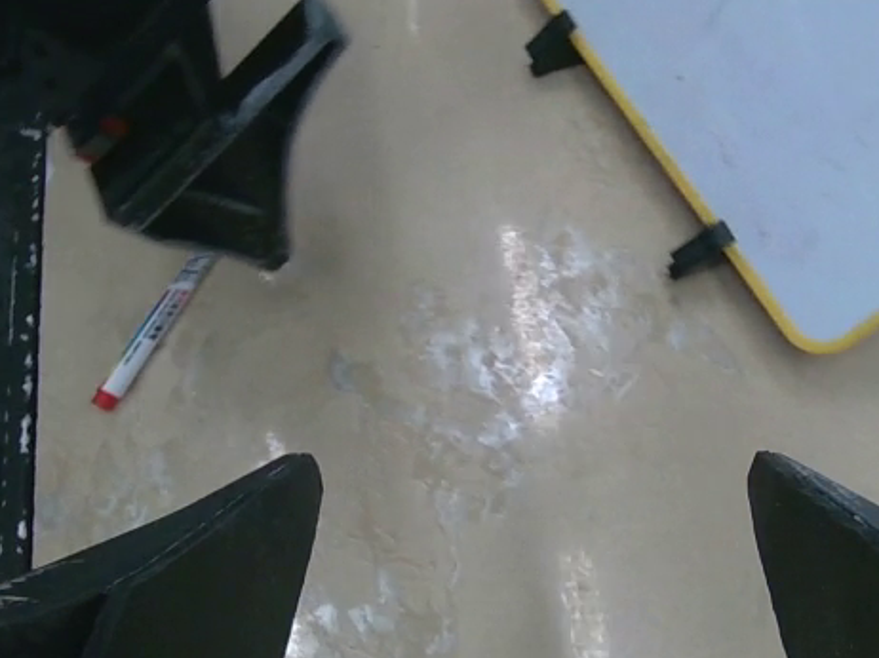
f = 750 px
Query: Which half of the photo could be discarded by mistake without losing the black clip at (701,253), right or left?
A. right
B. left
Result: B. left
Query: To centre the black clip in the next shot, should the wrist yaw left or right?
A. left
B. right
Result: B. right
